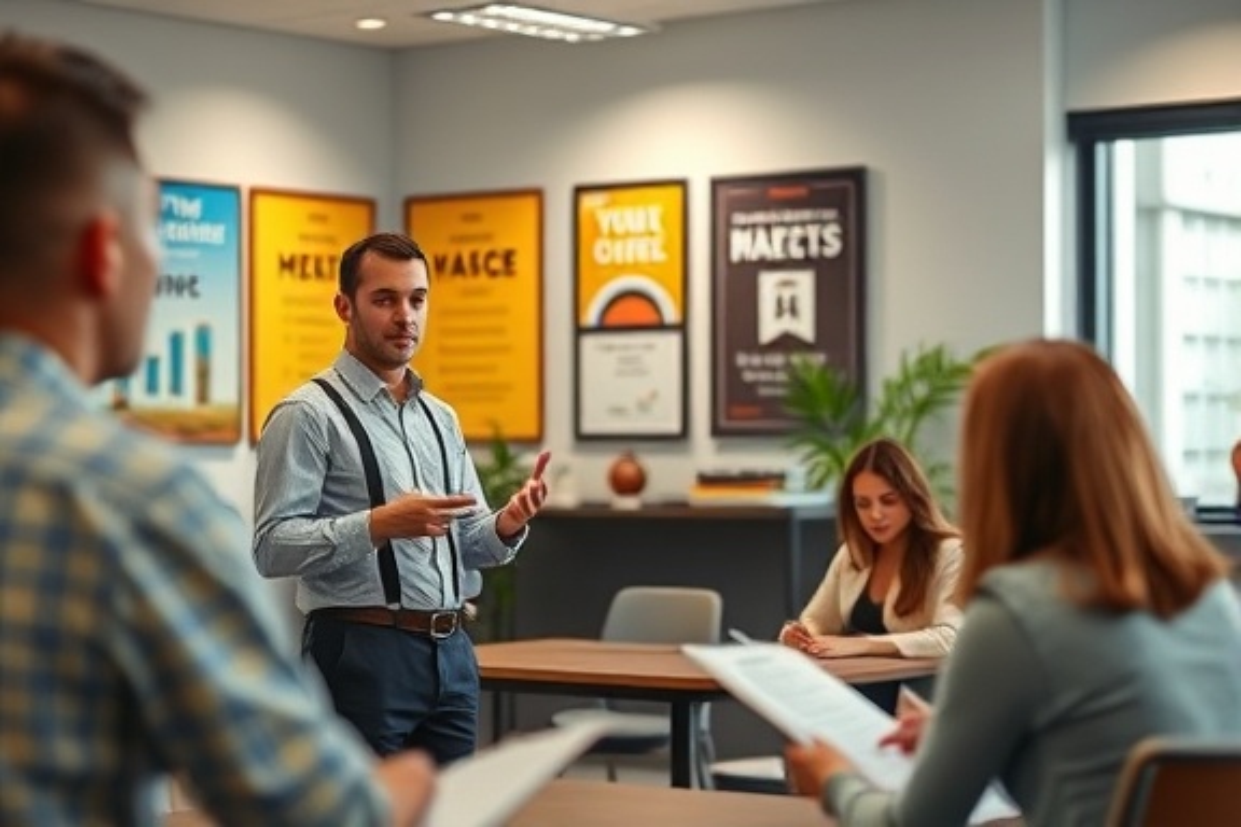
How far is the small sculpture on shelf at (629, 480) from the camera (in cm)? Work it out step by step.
Edge pixels: (627, 450), (627, 509)
Physical span ≈ 22.0 cm
Span in the image = 509 − 450 = 59 px
Focal length ≈ 2280 px
Distance from the camera = focal length × physical span ÷ span in the image = 2280 × 22.0 ÷ 59 = 850.2 cm
